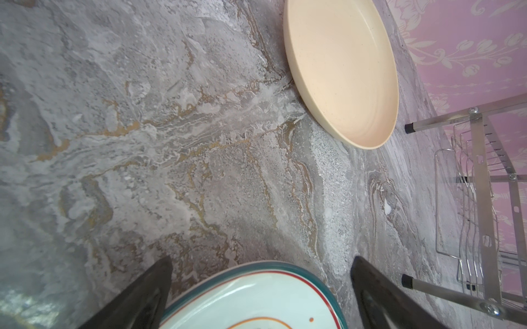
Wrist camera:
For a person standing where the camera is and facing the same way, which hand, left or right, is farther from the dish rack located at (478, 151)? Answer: left
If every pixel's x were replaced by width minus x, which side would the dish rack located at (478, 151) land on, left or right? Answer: left
